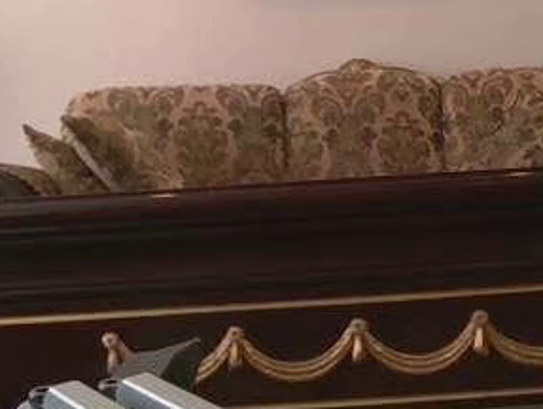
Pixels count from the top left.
How far is the table at (354, 258) from where the picture was taken? 60 cm
Please report the distance between the lens and the point at (479, 19). 253 cm
please estimate depth for the point at (481, 156) 214 cm
So how far away from us is the point at (489, 190) in this picture? 57 cm
